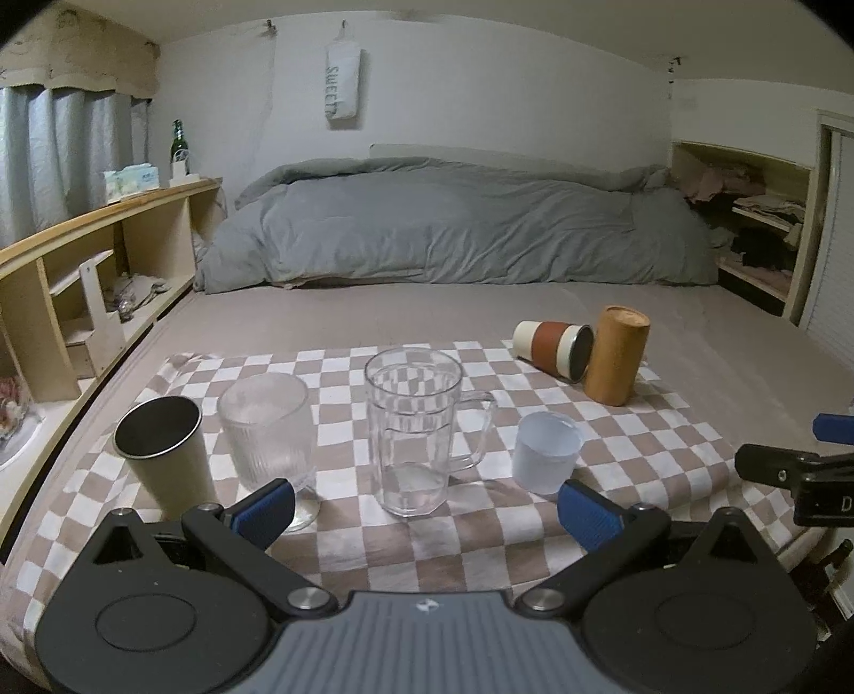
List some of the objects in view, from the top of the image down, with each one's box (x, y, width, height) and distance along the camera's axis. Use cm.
1. white hanging bag: [325, 21, 36, 99]; 96.2 cm
2. green glass bottle: [171, 120, 18, 53]; 101.5 cm
3. gray blanket: [196, 158, 521, 135]; 111.2 cm
4. wooden shelf: [717, 257, 70, 45]; 129.1 cm
5. wooden shelf: [122, 274, 72, 70]; 76.9 cm
6. brown wooden cylinder: [584, 306, 66, 100]; 44.5 cm
7. white and brown cup: [513, 321, 81, 62]; 51.1 cm
8. clear glass mug: [365, 348, 132, 169]; 27.6 cm
9. metal cup: [113, 396, 104, 123]; 29.5 cm
10. translucent white plastic cup: [512, 412, 72, 84]; 39.0 cm

